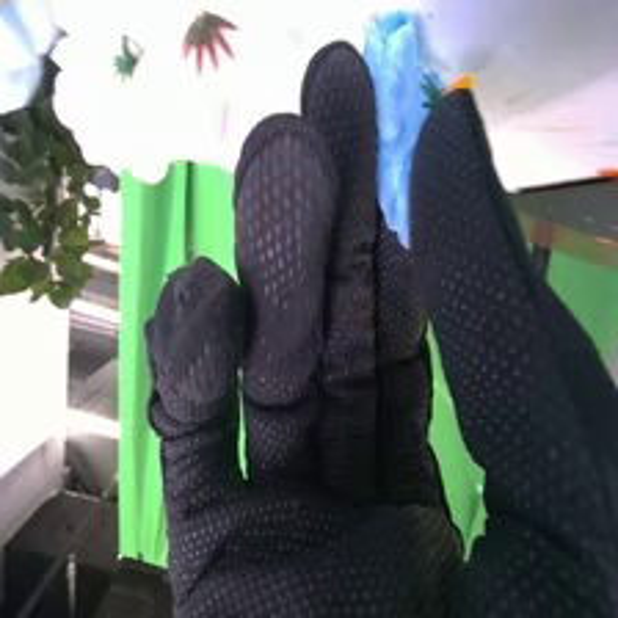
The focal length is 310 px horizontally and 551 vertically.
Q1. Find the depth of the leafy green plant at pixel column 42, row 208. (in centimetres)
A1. 241 cm

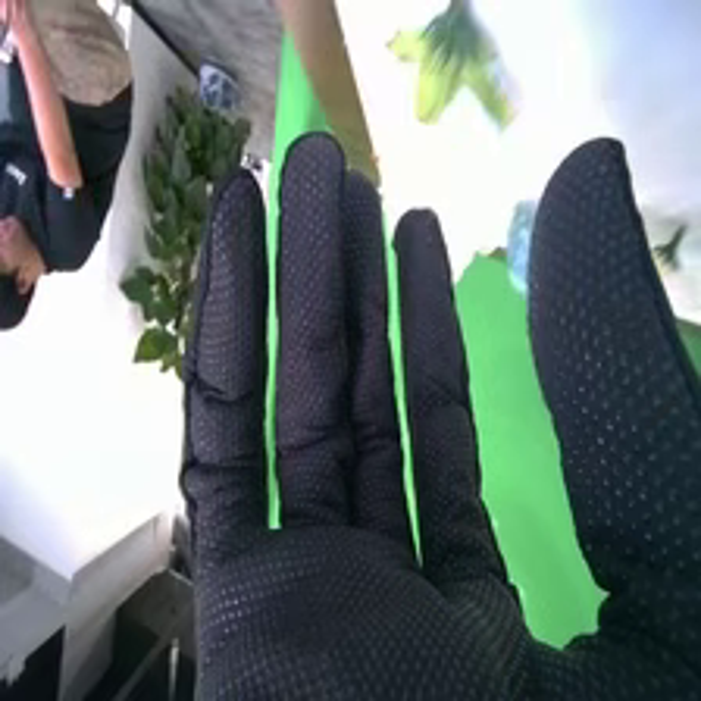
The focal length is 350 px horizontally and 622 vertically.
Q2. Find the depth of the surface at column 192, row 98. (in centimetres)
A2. 272 cm

